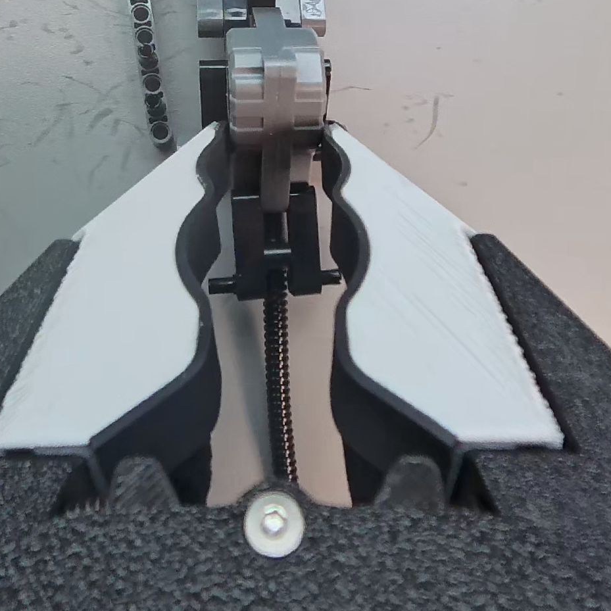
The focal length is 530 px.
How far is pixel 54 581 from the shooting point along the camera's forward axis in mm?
54

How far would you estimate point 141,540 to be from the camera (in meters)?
0.056

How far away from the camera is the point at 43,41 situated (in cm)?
15.5

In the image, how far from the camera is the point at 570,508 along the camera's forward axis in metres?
0.065

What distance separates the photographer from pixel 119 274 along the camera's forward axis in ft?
0.282

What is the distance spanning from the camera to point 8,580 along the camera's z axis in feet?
0.176

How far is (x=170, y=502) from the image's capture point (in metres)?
0.063
